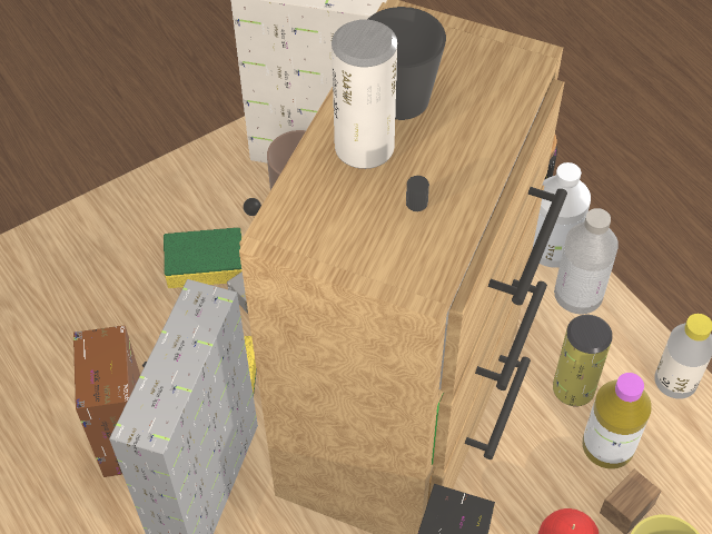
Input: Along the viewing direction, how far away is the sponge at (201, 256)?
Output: Approx. 5.1 feet.
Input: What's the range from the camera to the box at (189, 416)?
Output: Approx. 3.8 feet.
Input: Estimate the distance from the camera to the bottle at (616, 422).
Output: Approx. 4.4 feet.
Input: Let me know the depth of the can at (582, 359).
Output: Approx. 4.5 feet.
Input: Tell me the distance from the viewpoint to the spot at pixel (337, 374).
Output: Approx. 3.6 feet.
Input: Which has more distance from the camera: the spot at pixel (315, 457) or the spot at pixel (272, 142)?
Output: The spot at pixel (272, 142).
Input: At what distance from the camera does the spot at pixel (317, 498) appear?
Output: Approx. 4.4 feet.
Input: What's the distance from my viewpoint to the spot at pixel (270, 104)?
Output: Approx. 5.2 feet.
